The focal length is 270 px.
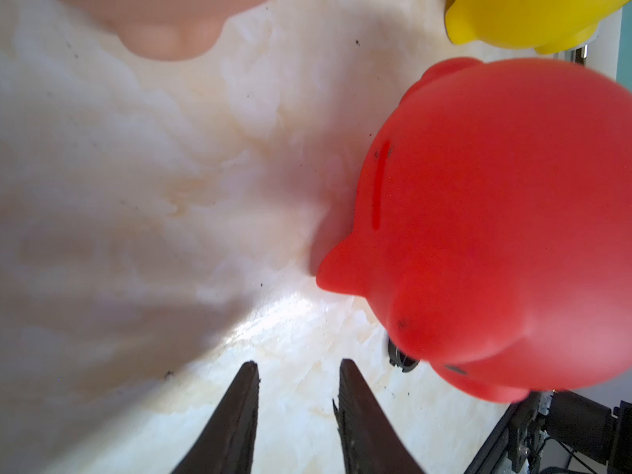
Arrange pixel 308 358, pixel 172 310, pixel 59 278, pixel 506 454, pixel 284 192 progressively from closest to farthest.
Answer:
pixel 59 278, pixel 172 310, pixel 284 192, pixel 308 358, pixel 506 454

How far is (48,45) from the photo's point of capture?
66mm

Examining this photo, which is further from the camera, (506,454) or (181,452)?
(506,454)

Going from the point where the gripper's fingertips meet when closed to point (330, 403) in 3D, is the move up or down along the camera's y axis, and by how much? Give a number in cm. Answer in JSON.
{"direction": "down", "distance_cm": 4.2}

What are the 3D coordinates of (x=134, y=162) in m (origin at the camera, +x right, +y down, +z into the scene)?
(-0.060, -0.023, 0.082)

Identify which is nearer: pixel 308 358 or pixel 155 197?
pixel 155 197

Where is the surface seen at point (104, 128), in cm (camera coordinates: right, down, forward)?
(-6.6, -3.2, 7.6)

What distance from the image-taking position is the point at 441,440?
0.821 feet

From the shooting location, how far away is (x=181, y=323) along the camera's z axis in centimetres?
9.8

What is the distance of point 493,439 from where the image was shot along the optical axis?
0.33m

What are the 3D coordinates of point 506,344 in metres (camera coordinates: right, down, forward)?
(0.052, 0.028, 0.079)

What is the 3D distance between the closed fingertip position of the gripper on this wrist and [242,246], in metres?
0.05

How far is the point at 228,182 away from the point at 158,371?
71 mm

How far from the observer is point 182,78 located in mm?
88

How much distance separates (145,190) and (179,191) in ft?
0.04

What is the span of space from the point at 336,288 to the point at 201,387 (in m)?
0.07

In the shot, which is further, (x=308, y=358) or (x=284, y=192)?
(x=308, y=358)

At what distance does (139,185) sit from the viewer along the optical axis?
8.4 centimetres

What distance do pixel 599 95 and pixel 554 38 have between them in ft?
0.43

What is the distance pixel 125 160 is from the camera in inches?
3.17

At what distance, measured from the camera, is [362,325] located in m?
0.17

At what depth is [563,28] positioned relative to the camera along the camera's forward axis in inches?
6.09

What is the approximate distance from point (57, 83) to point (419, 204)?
11.4cm

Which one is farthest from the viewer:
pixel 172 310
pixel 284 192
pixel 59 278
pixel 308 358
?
pixel 308 358

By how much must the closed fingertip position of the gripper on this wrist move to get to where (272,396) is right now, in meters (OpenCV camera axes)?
(-0.014, 0.025, 0.032)

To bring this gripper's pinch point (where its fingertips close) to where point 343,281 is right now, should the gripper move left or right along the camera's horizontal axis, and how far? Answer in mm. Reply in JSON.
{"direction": "right", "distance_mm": 19}

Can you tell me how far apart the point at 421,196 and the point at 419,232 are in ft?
0.04
